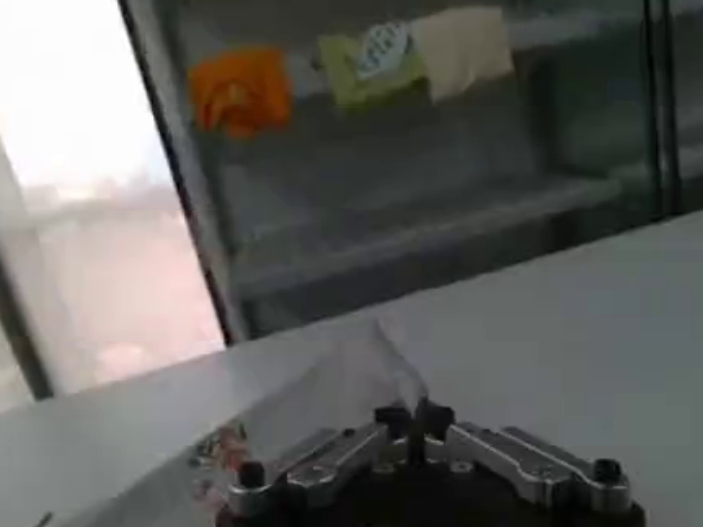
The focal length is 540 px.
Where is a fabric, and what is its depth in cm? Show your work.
Position in the image: (460, 36)
Endpoints: (452, 9), (476, 82)
Apparent size = √((476 - 452)² + (82 - 9)²) = 77 px
Actual size ≈ 15.0 cm
Depth = focal length × actual size / apparent size = 540 × 15.0 / 77 = 105.2 cm
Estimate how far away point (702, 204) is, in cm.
166.4
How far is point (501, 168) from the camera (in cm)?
154.7
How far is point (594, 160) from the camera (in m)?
1.417
